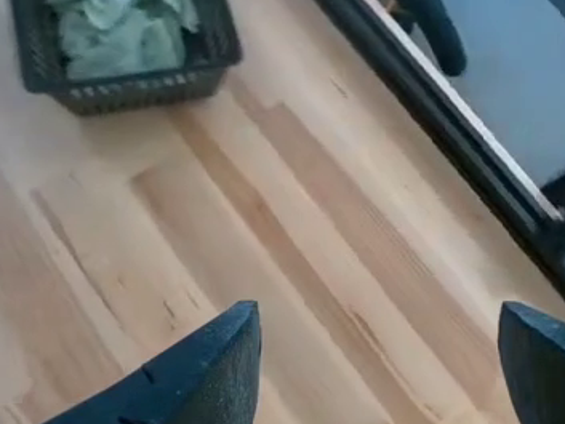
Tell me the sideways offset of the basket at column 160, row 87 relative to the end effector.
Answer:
left: 11.2 centimeters
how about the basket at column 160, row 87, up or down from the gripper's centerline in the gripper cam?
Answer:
up
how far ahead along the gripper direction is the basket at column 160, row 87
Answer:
20.7 centimeters
